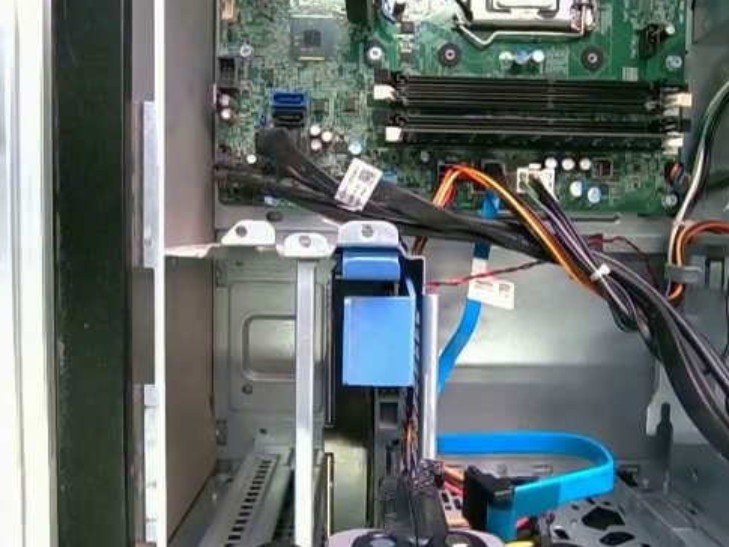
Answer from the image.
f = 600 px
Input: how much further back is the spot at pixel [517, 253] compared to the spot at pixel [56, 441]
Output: 11.8 cm.
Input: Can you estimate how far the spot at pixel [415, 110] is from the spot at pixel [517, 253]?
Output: 9.0 cm.
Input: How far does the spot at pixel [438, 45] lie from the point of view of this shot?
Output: 30.6 cm.
